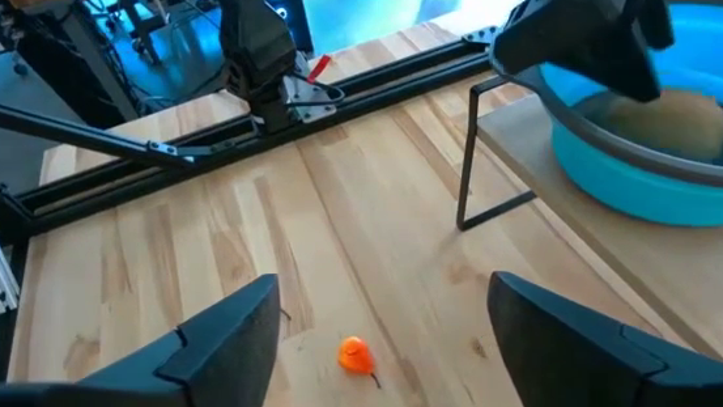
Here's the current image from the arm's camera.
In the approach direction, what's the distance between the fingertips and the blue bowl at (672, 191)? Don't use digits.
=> Twelve centimetres.
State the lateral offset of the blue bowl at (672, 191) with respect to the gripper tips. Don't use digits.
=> Sixteen centimetres right.
